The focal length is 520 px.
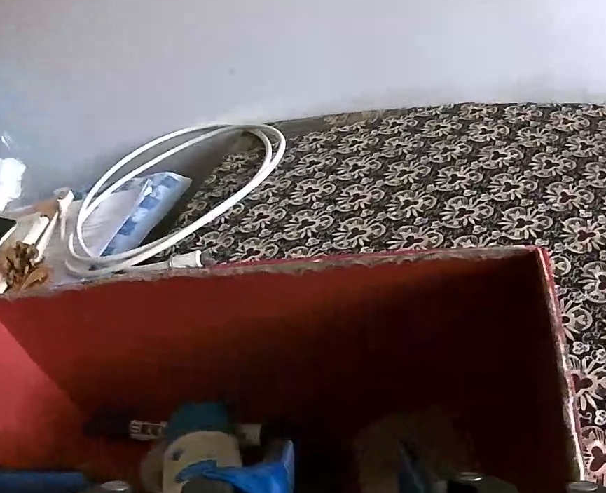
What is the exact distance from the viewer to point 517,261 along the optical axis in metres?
0.178

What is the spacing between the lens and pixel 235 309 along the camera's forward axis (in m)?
0.229

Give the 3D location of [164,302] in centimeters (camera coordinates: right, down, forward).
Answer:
(-6.4, 2.5, 23.6)

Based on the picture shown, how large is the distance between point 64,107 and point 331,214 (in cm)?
49.2

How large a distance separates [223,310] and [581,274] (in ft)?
0.807

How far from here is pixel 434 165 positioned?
473 mm

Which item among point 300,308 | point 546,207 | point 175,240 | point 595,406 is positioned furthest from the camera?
point 175,240

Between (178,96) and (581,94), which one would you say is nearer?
(581,94)

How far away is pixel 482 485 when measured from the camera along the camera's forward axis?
0.273ft

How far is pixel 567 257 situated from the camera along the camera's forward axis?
0.341 m

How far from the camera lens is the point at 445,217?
411 millimetres

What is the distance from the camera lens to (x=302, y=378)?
0.252 meters

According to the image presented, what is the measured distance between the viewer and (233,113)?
2.145ft

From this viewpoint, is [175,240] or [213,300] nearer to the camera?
[213,300]

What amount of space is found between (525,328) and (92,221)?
0.539m

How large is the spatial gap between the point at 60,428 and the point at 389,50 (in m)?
0.487

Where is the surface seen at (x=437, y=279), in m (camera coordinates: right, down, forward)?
(0.051, 0.012, 0.194)

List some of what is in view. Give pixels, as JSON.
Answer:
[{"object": "brown block", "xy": [388, 484]}]
